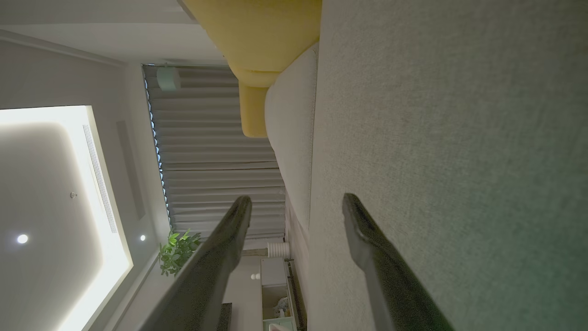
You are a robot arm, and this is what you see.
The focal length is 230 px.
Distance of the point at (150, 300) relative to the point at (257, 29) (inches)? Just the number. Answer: 138.0
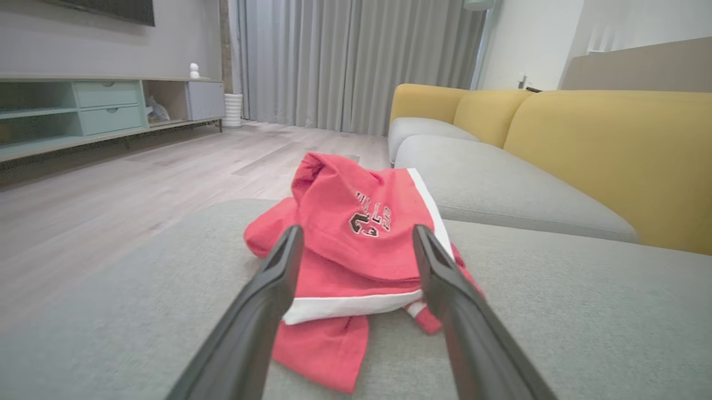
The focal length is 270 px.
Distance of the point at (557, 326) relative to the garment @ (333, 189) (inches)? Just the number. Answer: 9.3
